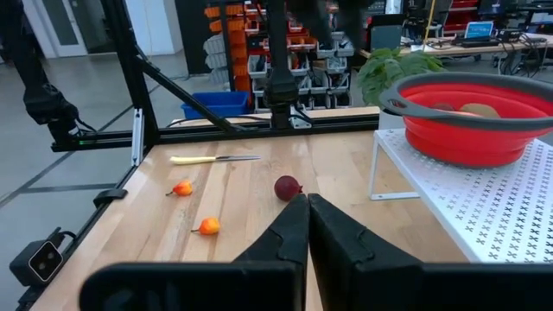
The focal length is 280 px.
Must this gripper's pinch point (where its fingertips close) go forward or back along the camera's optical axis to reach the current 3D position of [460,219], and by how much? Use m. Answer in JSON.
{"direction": "forward", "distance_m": 0.164}

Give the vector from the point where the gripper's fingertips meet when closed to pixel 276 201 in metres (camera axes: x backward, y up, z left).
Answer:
(-0.421, -0.067, 0.011)

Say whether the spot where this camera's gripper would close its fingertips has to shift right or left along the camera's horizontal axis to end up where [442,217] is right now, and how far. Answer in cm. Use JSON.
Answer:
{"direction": "right", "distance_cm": 15.8}

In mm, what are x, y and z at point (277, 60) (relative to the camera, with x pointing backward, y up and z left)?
(-685, 238, -1)

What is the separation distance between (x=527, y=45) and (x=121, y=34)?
2.970 meters

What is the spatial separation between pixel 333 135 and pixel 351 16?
1.324ft

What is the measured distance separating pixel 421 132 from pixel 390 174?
0.251m

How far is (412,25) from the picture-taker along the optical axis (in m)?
2.469

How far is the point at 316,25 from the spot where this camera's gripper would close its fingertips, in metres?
0.304

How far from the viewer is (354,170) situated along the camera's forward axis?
1.990 ft

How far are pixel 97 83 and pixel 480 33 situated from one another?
4884mm

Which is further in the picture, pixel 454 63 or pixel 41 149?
pixel 454 63

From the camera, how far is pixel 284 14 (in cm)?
64.2

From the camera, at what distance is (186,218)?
1.646ft

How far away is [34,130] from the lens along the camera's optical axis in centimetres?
305.1

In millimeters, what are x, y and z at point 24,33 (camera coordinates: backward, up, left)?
(-618, 276, 565)

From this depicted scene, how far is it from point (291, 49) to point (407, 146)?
2003mm

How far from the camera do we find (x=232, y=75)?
2667 mm

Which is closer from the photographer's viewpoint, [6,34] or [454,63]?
[6,34]

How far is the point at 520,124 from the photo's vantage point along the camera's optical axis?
0.917 feet

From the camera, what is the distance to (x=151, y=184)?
23.67 inches

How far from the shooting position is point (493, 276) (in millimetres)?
34

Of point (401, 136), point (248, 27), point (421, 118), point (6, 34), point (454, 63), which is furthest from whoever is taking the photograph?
point (454, 63)

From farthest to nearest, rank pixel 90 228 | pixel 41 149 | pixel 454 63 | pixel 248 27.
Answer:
pixel 454 63, pixel 41 149, pixel 248 27, pixel 90 228

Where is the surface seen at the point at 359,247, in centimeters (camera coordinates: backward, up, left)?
(-6.4, -2.1, -1.9)

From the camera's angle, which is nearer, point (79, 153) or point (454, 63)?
point (79, 153)

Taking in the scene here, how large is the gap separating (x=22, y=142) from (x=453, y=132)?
3.697m
